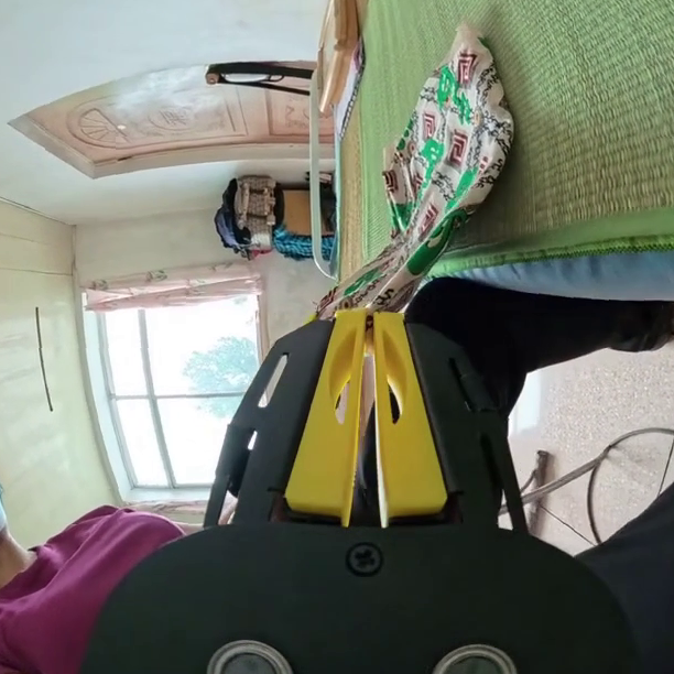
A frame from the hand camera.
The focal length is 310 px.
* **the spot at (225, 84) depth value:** 126.5 cm
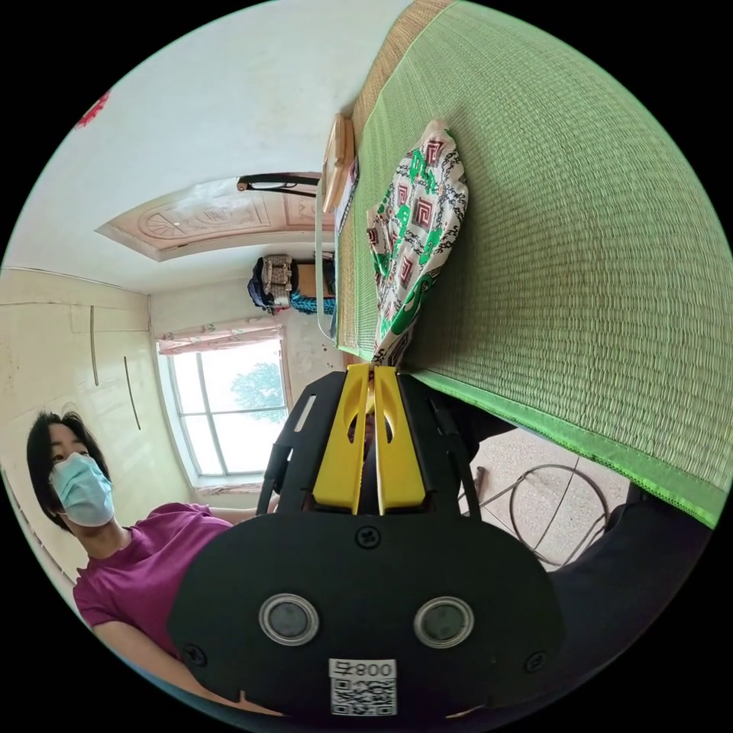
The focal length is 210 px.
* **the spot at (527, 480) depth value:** 70.4 cm
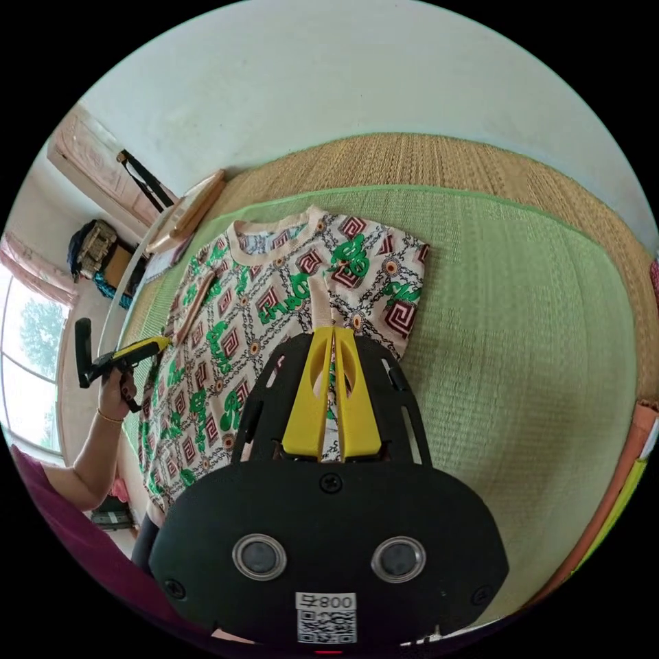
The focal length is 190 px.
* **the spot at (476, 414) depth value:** 15.7 cm
